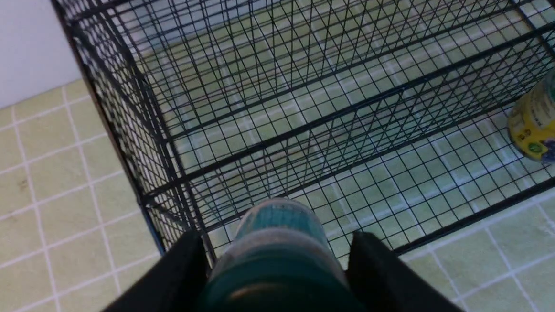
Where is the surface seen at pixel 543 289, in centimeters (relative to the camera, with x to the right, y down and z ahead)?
(20.2, 10.1, 33.2)

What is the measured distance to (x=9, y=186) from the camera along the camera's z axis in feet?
1.22

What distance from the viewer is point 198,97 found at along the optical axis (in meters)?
0.40

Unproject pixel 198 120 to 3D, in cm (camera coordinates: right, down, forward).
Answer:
(-7.1, -3.2, 38.6)

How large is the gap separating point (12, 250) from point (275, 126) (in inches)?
9.54

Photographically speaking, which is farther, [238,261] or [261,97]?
[261,97]

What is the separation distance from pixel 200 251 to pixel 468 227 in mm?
303

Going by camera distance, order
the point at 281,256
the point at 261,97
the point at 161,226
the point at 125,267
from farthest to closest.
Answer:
the point at 261,97 → the point at 125,267 → the point at 161,226 → the point at 281,256

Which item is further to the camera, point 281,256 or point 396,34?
point 396,34

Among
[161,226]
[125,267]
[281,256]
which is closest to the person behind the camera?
[281,256]

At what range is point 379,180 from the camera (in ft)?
1.21

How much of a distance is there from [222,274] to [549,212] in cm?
35.8

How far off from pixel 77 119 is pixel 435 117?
32.3 centimetres

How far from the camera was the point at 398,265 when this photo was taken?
0.10 meters

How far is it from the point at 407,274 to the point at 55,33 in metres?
0.33

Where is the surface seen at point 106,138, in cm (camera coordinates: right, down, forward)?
(-15.3, -1.5, 38.5)

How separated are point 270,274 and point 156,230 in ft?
0.47

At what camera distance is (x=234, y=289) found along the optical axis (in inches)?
3.10

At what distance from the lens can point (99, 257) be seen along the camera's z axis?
0.35 metres

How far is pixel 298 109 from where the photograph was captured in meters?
0.39

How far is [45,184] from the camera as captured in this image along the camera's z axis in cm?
37.1

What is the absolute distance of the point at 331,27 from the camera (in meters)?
0.43

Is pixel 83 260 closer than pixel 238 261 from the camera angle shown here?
No
